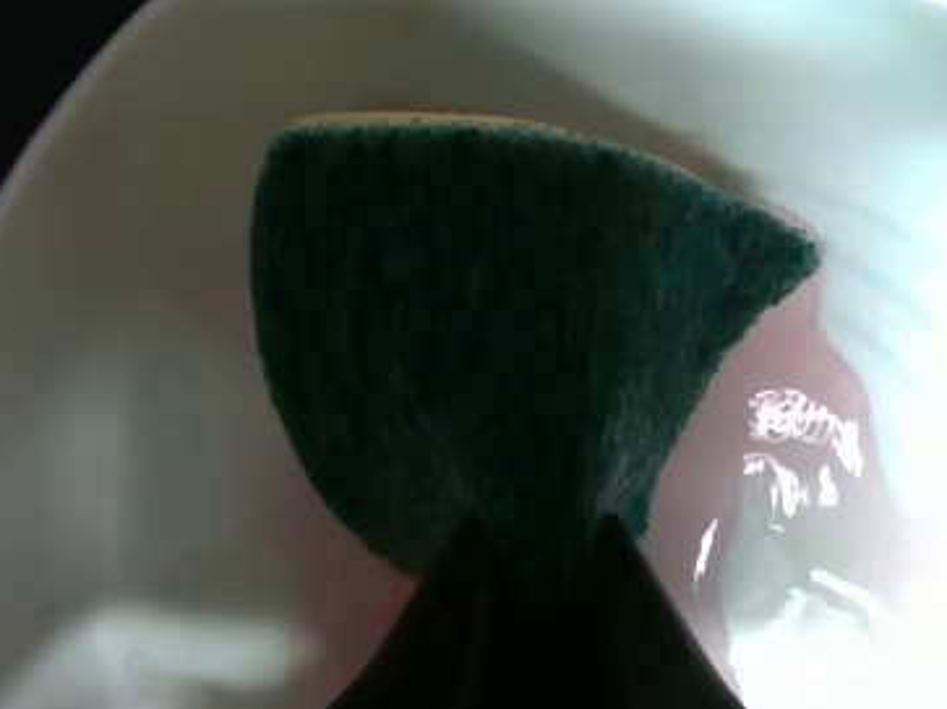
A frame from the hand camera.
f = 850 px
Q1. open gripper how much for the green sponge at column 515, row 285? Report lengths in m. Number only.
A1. 0.052

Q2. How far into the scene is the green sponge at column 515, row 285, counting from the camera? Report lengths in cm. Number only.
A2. 8.2

